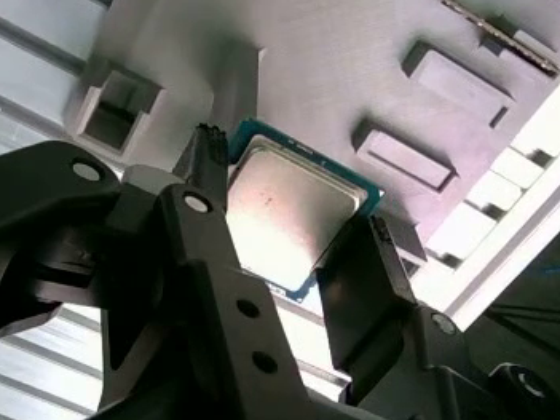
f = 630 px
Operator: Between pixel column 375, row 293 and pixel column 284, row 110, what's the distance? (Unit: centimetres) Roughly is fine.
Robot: 22 centimetres
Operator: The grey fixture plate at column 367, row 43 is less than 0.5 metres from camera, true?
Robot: yes
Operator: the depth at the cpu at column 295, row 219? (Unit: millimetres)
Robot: 158 millimetres
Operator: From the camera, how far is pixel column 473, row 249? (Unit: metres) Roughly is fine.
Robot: 0.40 metres
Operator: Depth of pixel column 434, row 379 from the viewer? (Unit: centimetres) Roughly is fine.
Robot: 10 centimetres
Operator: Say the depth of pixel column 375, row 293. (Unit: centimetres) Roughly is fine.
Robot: 14 centimetres
